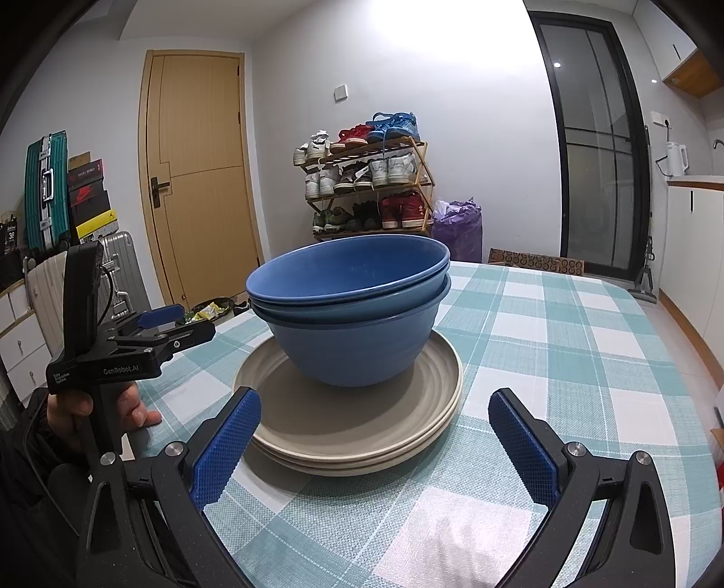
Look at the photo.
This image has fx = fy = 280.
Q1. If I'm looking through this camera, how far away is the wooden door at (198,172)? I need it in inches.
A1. 61 in

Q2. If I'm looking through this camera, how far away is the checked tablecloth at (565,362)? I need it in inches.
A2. 10 in

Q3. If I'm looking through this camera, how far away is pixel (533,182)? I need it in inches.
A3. 41 in

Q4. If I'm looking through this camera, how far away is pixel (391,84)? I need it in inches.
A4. 45 in

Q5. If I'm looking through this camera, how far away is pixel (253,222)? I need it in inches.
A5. 81 in

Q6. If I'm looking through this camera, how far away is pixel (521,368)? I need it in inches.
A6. 10 in

